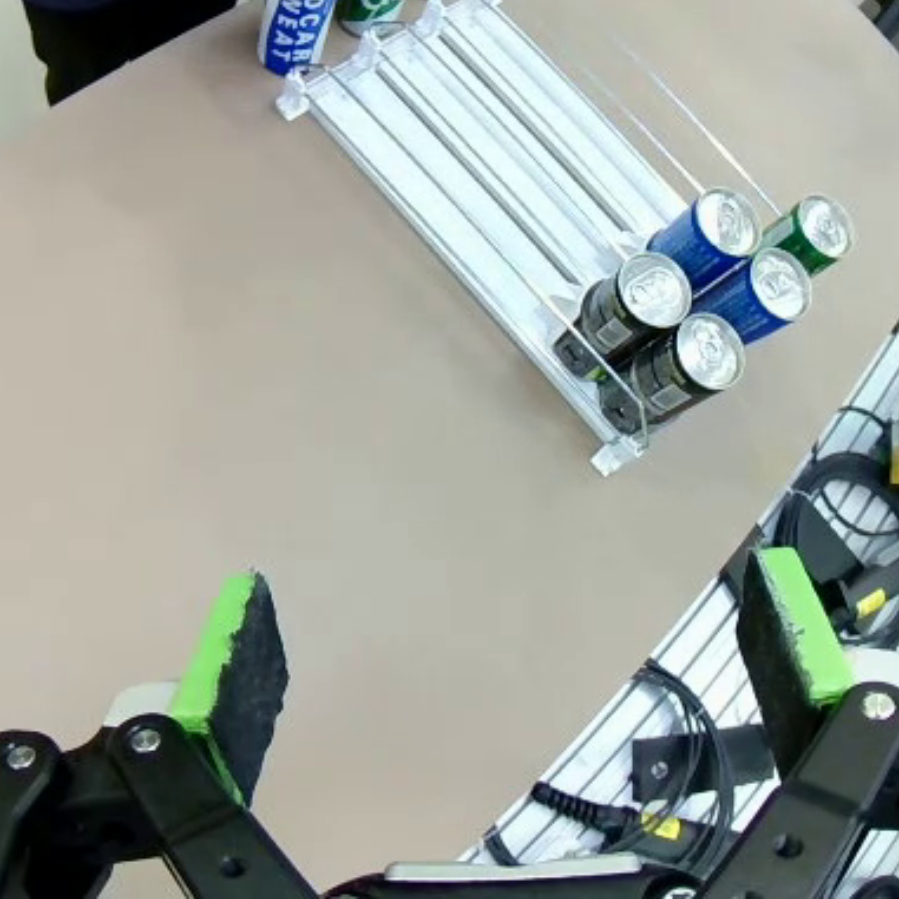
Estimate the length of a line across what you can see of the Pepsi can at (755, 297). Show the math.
Real span ≈ 4.8 cm
Endpoints: (734, 269), (777, 326)
Apparent span = √((777 - 734)² + (326 - 269)²) = 71 px
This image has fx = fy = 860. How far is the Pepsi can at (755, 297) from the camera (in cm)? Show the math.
Distance from the camera = focal length × real span / apparent span = 860 × 4.8 / 71 = 58.1 cm
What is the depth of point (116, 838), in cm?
9.4
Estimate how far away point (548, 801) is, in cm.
65.0
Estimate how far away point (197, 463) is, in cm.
53.6
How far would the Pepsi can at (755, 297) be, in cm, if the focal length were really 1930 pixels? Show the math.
Distance from the camera = focal length × real span / apparent span = 1930 × 4.8 / 71 = 130.5 cm
